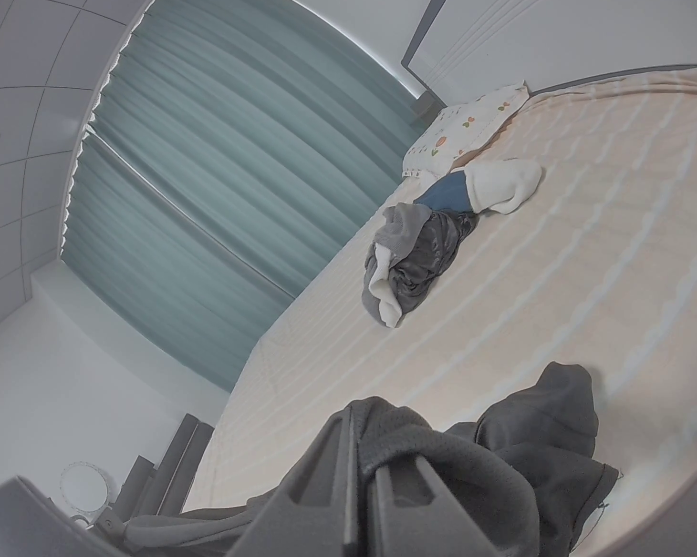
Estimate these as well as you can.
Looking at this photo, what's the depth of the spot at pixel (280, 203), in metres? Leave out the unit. 1.70
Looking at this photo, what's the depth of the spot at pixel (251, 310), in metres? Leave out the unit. 2.10
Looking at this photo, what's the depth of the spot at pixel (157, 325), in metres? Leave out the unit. 2.22
